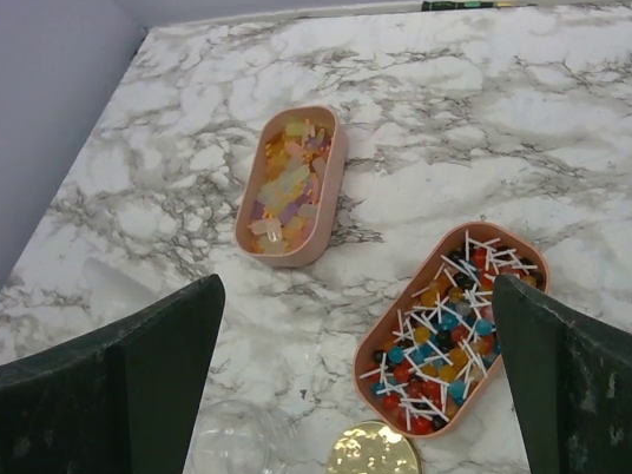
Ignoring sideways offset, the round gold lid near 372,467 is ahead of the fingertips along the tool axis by 1.4cm.
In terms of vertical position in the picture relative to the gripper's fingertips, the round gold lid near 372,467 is further down.
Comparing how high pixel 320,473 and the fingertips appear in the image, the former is lower.
